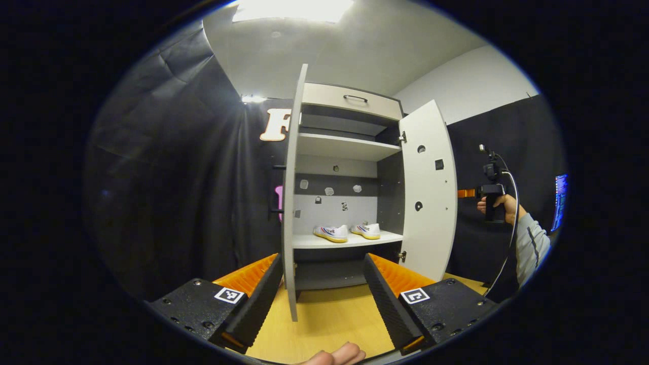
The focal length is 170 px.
<question>depth of the spot at pixel 326,298
Measure in meters. Just the number.</question>
<answer>0.528</answer>
<question>depth of the spot at pixel 331,173
Measure in meters. Just the number.</question>
<answer>0.864</answer>
<question>depth of the spot at pixel 363,211
Measure in meters. Just the number.</question>
<answer>0.879</answer>
<question>depth of the spot at pixel 398,106
Measure in meters. Just the number.</question>
<answer>0.680</answer>
<question>depth of the spot at pixel 248,181
Measure in meters. Just the number.</question>
<answer>0.958</answer>
<question>depth of the spot at pixel 385,130
Measure in meters. Just the number.</question>
<answer>0.800</answer>
<question>Please tell me the depth of the spot at pixel 432,265 as seen from the camera. Measure in meters. Just the number.</question>
<answer>0.391</answer>
<question>How distant is the spot at pixel 363,211 from the spot at pixel 432,265 in meters? Just the number.</question>
<answer>0.529</answer>
